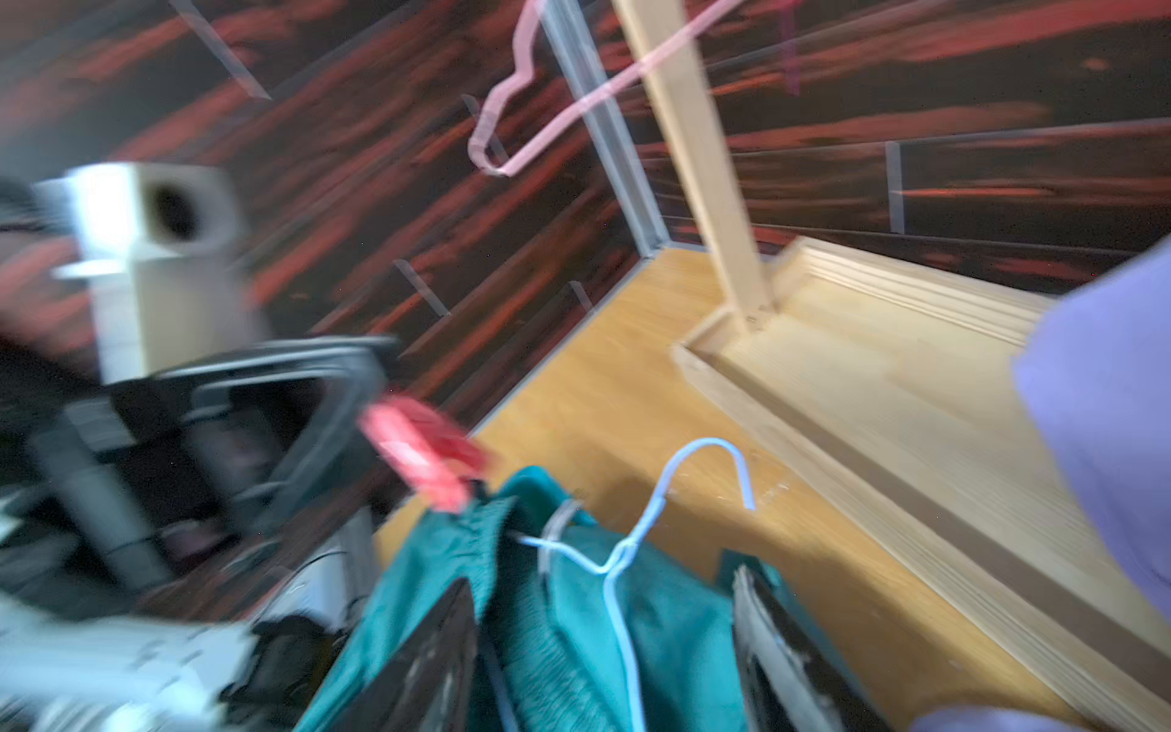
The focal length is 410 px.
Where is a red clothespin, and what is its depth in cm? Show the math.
Location: (421, 443)
Edge pixels: (379, 401), (471, 493)
Apparent size = √((471 − 379)² + (493 − 401)²) = 130 px
True size ≈ 4.5 cm
Depth = focal length × true size / apparent size = 410 × 4.5 / 130 = 14.2 cm
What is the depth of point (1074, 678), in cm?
23.1
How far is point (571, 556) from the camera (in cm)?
29.4
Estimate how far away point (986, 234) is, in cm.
42.4
